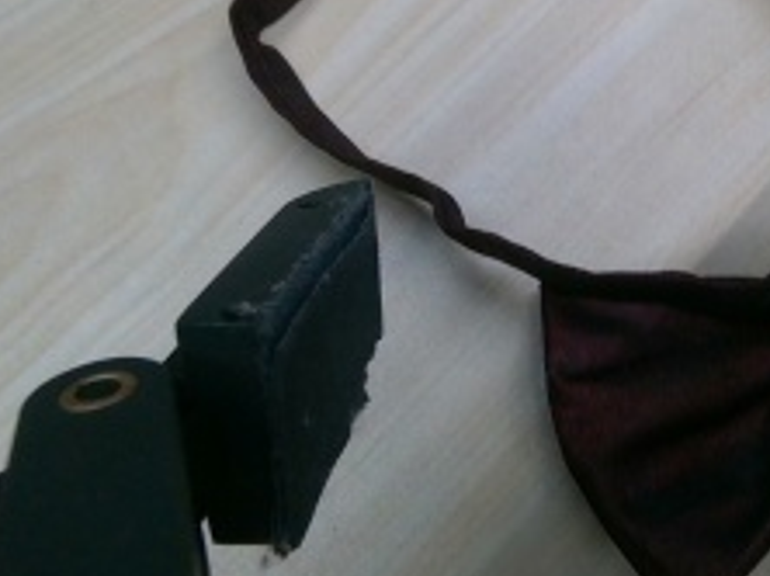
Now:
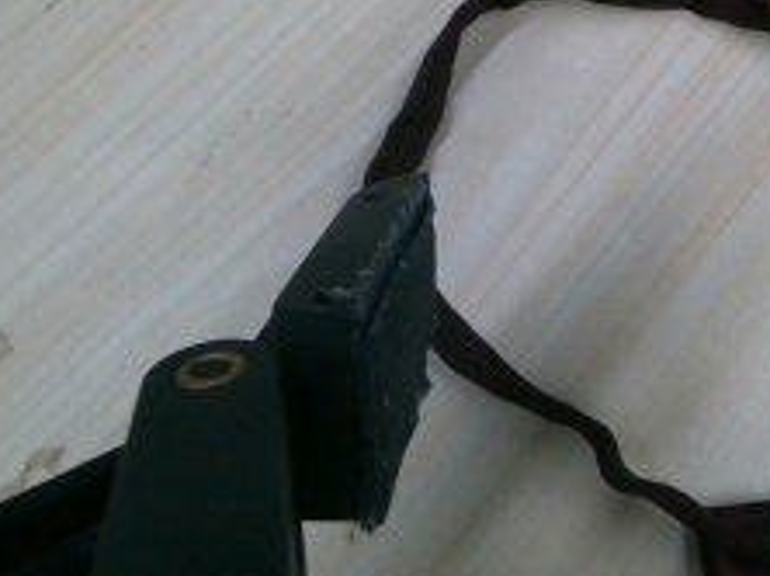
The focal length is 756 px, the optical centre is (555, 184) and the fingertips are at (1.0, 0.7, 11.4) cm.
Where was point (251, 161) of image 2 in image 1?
out of view
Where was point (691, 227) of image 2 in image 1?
[559, 50]
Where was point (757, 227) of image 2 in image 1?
[623, 52]
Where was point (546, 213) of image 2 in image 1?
[420, 36]
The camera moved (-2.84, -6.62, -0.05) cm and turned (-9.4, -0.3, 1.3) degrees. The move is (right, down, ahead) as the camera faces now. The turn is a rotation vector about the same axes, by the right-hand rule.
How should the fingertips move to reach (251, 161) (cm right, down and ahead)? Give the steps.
In image 1: out of view, so can't triangulate
Depth by eye ≈ 16.6 cm
Right of the camera = (x − centre x) × depth / focal length = (251 − 555) × 16.6 / 756 = -6.7 cm
Down from the camera = (y − centre y) × depth / focal length = (161 − 184) × 16.6 / 756 = -0.5 cm
From the fingertips = (right, down, depth) − fingertips = (-6.7, -0.5, 16.6) − (1.0, 0.7, 11.4) = (-7.7, -1.2, 5.2) cm
Is that point where the fingertips would close? no
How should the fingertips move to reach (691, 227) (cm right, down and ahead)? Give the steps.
In image 1: (559, 50)
Lens distortion: small
Without the rotation = (559, 50) rotated by (9.4, 0.3, -1.3) degrees = (559, -83)
Parallax in y = -83 − 227 = -310 px
Pixels from centre = -83 − 184 = -267 px
Depth = (focal length × move down − pixels from centre × move ahead) / parallax = (756 × (-6.62) − (-267) × (-0.05)) / (-310) = (-5004.72 − 13.35) / (-310) = -5018.07 / (-310) = 16.2 cm
Right of the camera = (x − centre x) × depth / focal length = (691 − 555) × 16.2 / 756 = 2.9 cm
Down from the camera = (y − centre y) × depth / focal length = (227 − 184) × 16.2 / 756 = 0.9 cm
From the fingertips = (right, down, depth) − fingertips = (2.9, 0.9, 16.2) − (1.0, 0.7, 11.4) = (1.9, 0.2, 4.8) cm
Is that point where the fingertips would close? no
